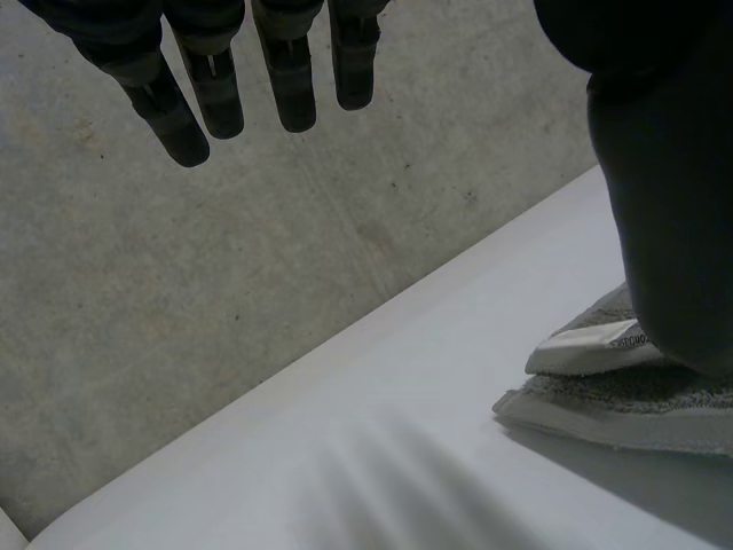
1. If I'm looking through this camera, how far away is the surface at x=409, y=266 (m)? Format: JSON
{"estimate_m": 0.718}
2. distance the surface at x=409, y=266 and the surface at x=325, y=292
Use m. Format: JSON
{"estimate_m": 0.142}
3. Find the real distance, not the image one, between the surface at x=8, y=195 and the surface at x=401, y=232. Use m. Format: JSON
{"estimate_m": 0.525}
